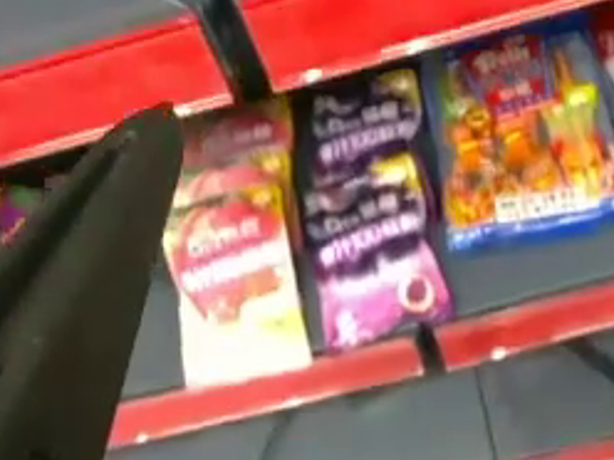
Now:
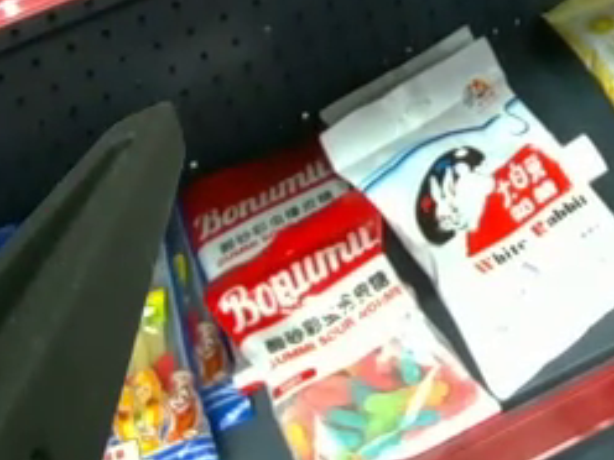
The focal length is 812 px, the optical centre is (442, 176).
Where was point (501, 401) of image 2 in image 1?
out of view
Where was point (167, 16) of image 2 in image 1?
out of view
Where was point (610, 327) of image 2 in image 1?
out of view
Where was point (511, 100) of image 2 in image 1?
out of view
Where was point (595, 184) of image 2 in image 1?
out of view
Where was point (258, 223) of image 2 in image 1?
out of view
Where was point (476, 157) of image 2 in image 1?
out of view
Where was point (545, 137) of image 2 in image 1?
out of view
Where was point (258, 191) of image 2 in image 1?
out of view
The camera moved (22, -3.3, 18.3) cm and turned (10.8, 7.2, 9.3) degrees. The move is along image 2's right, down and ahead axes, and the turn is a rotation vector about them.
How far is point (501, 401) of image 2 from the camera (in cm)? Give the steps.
Same point in image 1: out of view, so can't triangulate
Estimated depth: about 48.7 cm
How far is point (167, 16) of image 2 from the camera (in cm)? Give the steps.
Same point in image 1: out of view, so can't triangulate
Estimated depth: about 52.9 cm
